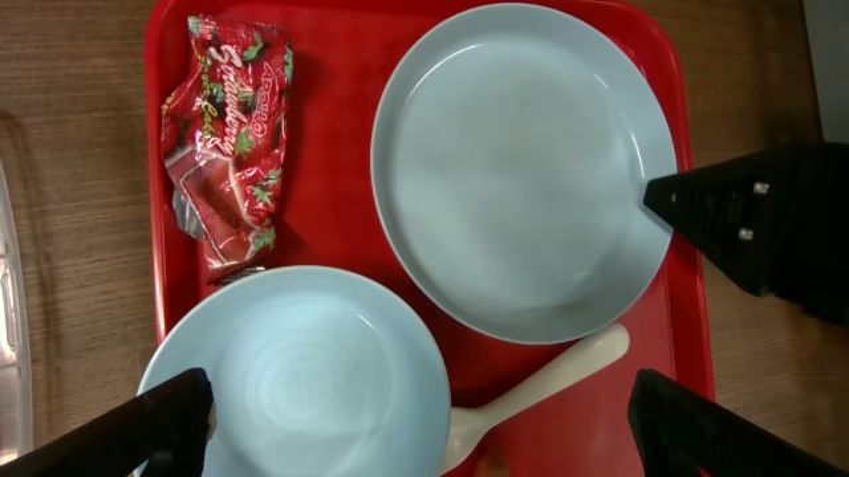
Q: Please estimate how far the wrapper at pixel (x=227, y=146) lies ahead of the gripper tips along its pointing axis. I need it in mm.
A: ~125 millimetres.
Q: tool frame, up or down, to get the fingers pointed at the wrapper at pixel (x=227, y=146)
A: Up.
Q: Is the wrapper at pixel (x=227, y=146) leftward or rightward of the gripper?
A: Left.
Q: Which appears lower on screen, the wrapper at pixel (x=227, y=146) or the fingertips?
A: The fingertips.
